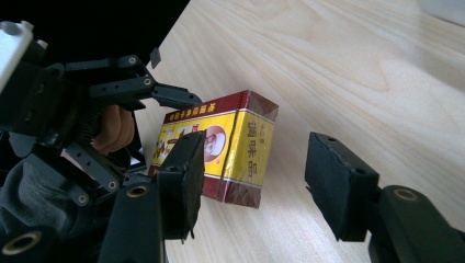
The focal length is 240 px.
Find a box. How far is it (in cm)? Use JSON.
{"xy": [236, 145], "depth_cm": 11.9}
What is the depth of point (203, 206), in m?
0.23
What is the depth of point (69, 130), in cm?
17.3
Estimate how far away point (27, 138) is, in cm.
16.7
